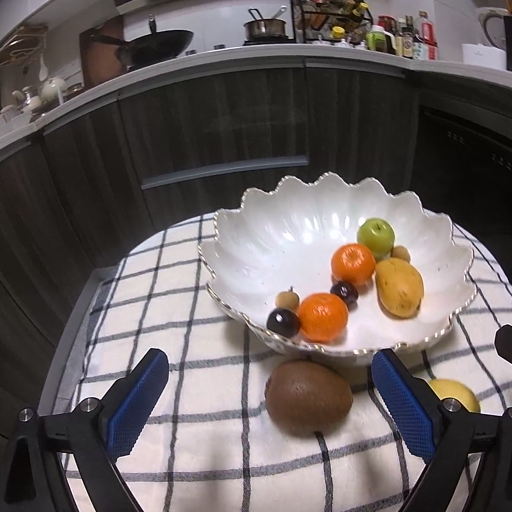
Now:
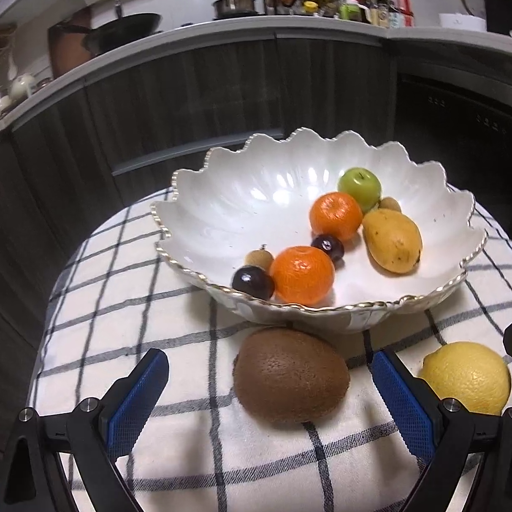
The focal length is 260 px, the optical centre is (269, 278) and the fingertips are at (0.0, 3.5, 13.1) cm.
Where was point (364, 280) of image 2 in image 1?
[373, 322]
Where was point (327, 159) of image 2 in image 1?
[349, 205]
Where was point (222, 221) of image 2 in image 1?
[256, 259]
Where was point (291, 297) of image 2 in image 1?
[312, 335]
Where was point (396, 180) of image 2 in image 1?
[408, 229]
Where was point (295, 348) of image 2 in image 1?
[314, 376]
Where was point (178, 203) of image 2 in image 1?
[219, 242]
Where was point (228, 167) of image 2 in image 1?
[262, 209]
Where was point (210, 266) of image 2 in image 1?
[248, 303]
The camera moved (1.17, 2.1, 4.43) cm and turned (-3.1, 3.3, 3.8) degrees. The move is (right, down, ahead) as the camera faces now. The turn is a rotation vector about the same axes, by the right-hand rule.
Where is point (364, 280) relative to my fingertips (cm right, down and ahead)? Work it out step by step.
Match in image 1: (373, 322)
Lens distortion: too large to triangulate
Estimated depth ≈ 20.2 cm
Right of the camera ≈ 7.7 cm
Down from the camera ≈ 0.2 cm
Offset = (right, down, depth) - fingertips = (7.7, 0.2, 20.2) - (0.0, 3.5, 13.1) = (7.7, -3.3, 7.1) cm
Would closing now pinch that exact spot? no
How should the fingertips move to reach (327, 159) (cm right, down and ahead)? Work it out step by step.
Match in image 1: (349, 205)
Lens distortion: too large to triangulate
Estimated depth ≈ 30.3 cm
Right of the camera ≈ 7.4 cm
Down from the camera ≈ -15.2 cm
Offset = (right, down, depth) - fingertips = (7.4, -15.2, 30.3) - (0.0, 3.5, 13.1) = (7.4, -18.7, 17.2) cm
Would closing now pinch that exact spot? no
